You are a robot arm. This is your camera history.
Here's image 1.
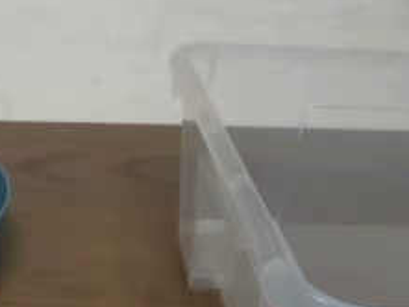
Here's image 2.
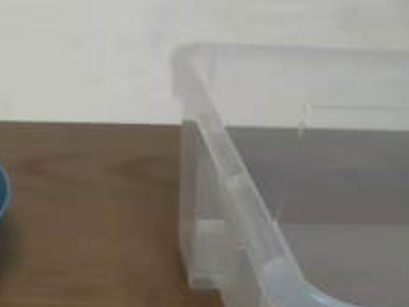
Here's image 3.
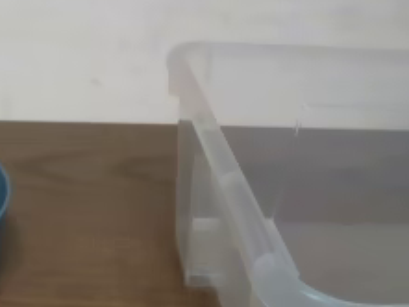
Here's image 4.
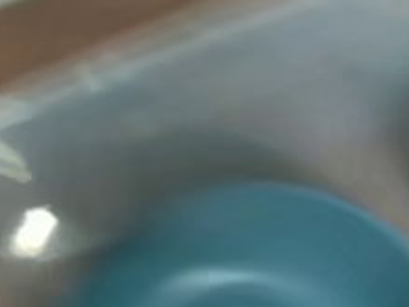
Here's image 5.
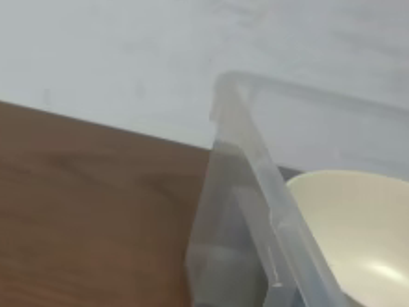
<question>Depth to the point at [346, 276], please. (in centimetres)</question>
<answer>40.6 cm</answer>
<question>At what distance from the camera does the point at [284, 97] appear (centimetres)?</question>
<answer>42.2 cm</answer>
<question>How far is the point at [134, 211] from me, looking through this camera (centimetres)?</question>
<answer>48.7 cm</answer>
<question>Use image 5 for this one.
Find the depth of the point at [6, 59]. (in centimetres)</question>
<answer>58.6 cm</answer>
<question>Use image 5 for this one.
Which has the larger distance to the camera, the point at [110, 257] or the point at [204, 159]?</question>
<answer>the point at [204, 159]</answer>
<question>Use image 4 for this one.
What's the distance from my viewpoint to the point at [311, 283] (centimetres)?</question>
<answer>34.7 cm</answer>
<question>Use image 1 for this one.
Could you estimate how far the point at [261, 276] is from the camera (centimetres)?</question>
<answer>18.3 cm</answer>
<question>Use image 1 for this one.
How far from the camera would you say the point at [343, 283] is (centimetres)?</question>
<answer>40.7 cm</answer>
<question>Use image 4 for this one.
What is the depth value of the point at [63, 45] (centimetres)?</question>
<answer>42.9 cm</answer>
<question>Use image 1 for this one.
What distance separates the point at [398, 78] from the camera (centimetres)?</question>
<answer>43.1 cm</answer>
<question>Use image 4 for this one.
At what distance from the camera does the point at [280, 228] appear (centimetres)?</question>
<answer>35.4 cm</answer>
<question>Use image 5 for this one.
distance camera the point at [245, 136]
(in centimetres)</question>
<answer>32.4 cm</answer>
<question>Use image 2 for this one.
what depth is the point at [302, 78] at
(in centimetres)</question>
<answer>41.5 cm</answer>
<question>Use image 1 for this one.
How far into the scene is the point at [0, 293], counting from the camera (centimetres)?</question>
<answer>34.9 cm</answer>
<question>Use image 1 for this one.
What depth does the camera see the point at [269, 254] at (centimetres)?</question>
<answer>19.3 cm</answer>
